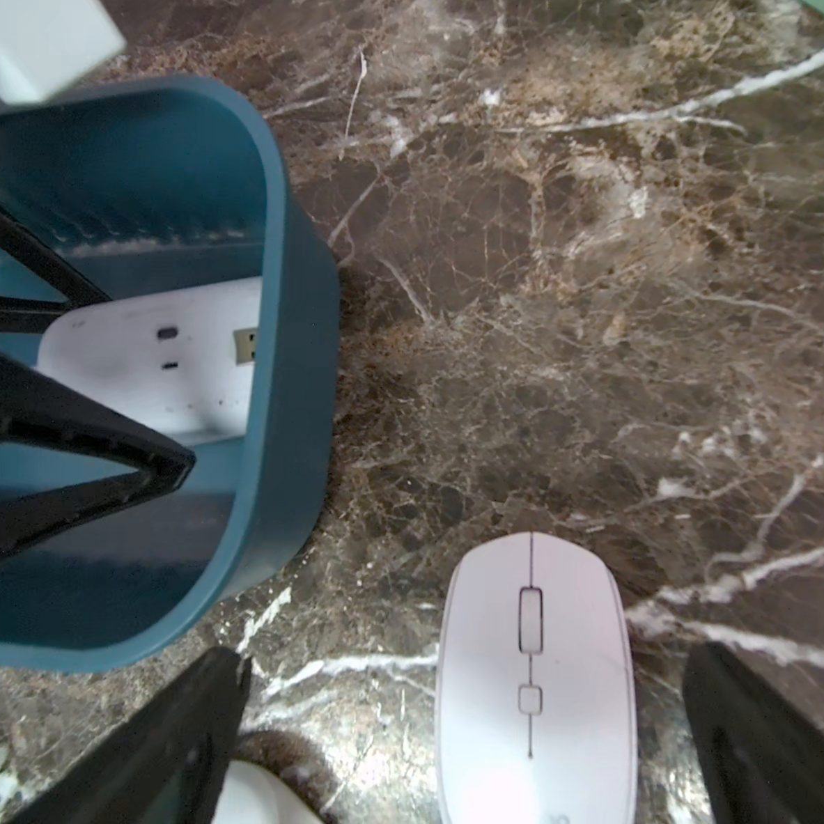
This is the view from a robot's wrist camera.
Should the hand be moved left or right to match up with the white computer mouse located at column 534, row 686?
right

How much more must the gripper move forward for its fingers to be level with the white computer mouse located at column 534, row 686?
approximately 24mm

